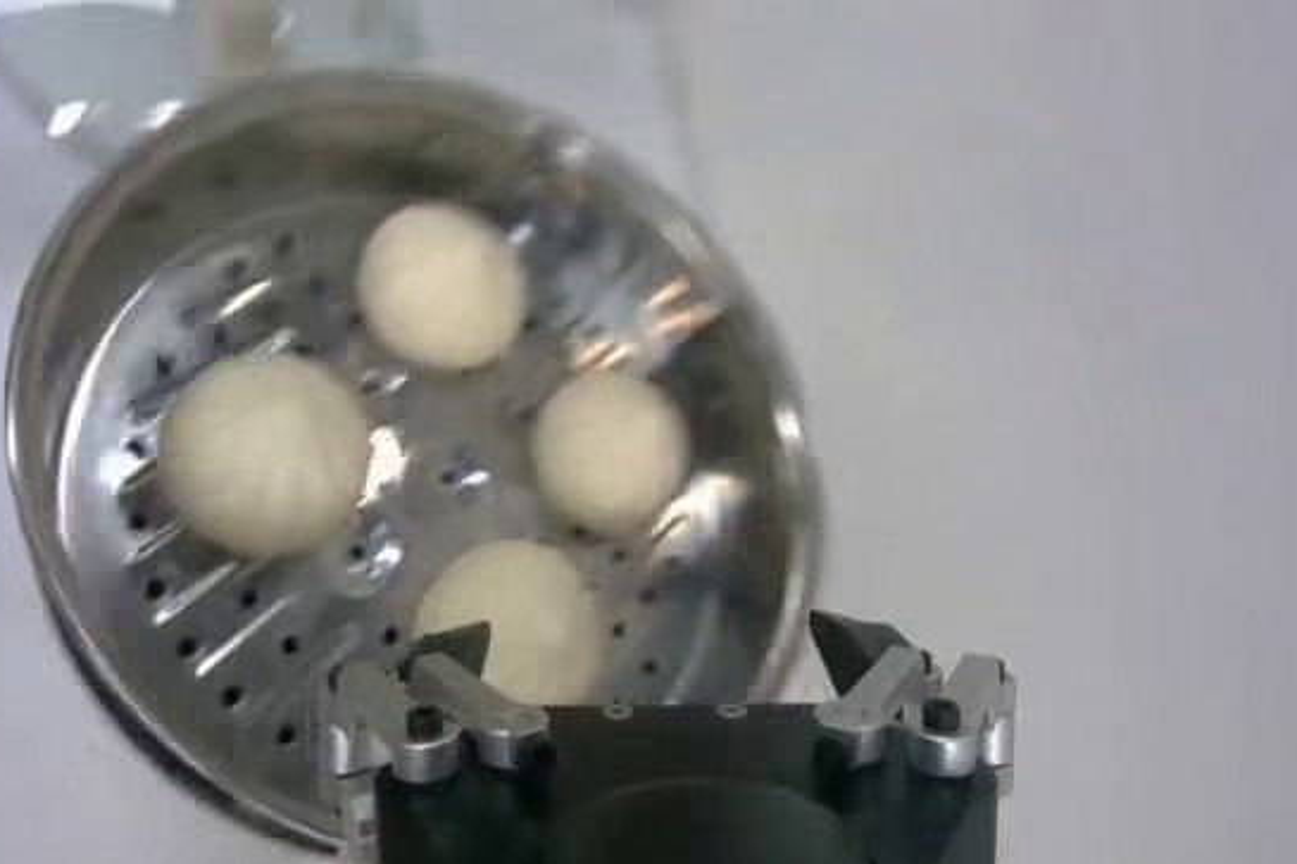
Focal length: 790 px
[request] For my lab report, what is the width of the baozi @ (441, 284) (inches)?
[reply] 2.9 in
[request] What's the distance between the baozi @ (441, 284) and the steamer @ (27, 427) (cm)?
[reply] 16.1 cm
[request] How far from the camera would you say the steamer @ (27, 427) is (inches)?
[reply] 8.4 in
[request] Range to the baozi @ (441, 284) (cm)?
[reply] 33.2 cm
